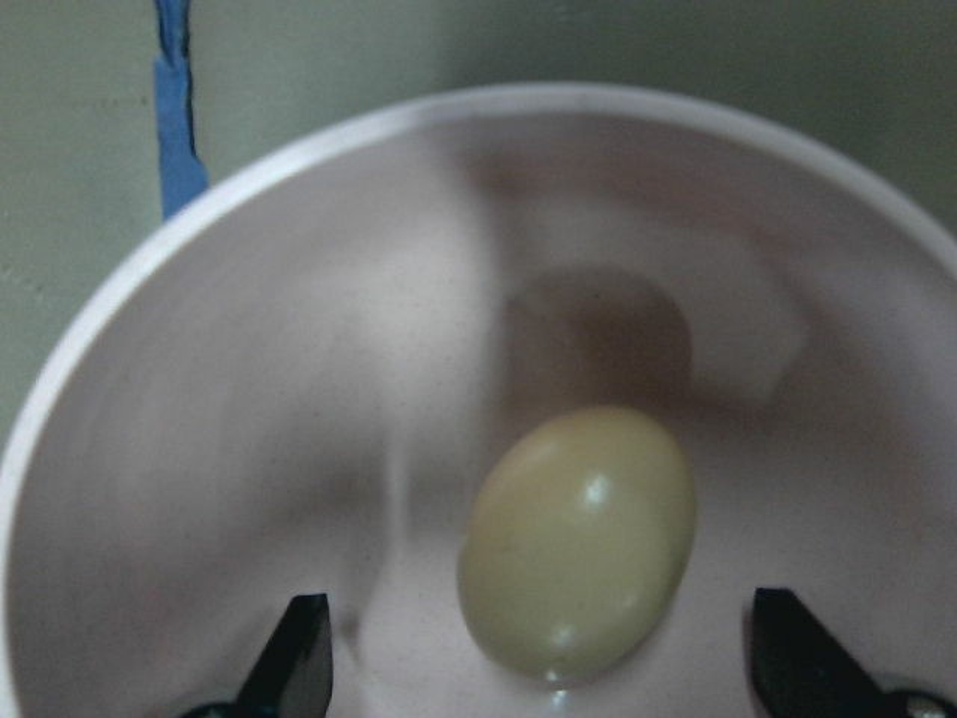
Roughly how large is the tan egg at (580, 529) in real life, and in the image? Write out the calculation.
Physical size: about 5.6 cm
Opposite edges: (539, 676), (616, 407)
Size in the image = sqrt((616 - 539)^2 + (676 - 407)^2) = 280 px
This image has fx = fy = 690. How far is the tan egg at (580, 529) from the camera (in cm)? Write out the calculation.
Depth = focal length * physical size / size in the image = 690 * 5.6 / 280 = 13.8 cm
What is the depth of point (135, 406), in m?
0.113
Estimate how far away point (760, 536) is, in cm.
14.7
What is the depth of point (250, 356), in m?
0.131
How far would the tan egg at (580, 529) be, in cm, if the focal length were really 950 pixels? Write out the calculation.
Depth = focal length * physical size / size in the image = 950 * 5.6 / 280 = 19.0 cm
